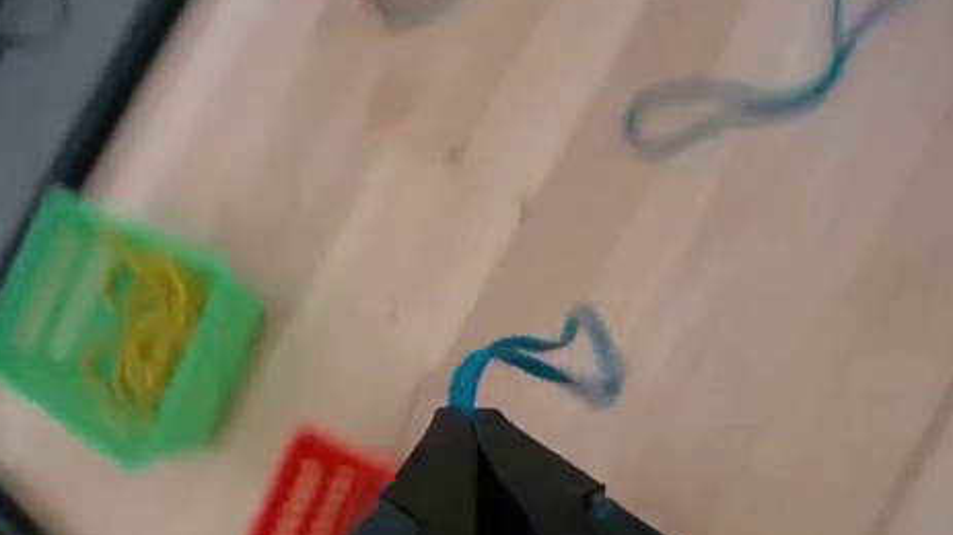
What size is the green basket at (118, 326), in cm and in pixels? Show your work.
Physical size ~ 11.4 cm
Edges: (74, 432), (168, 236)
Size in the image = sqrt((168 - 74)**2 + (432 - 236)**2) = 217 px
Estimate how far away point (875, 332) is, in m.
0.27
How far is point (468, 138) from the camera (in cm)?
35.8
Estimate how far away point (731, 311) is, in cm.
29.0
